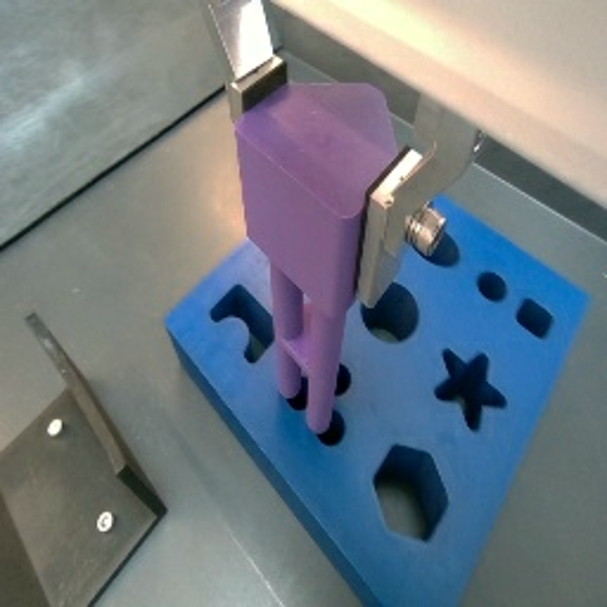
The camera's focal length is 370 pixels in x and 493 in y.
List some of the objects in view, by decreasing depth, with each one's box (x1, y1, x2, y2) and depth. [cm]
1. blue shape sorting board: [166, 199, 586, 605], 27.0 cm
2. black metal bracket: [0, 315, 166, 605], 26.4 cm

